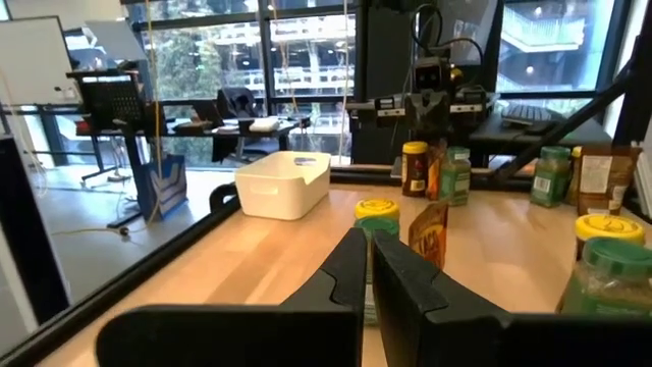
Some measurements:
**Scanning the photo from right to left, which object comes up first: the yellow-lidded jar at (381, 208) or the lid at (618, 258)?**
the lid

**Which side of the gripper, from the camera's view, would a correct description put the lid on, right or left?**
right

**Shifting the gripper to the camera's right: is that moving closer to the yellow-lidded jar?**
yes

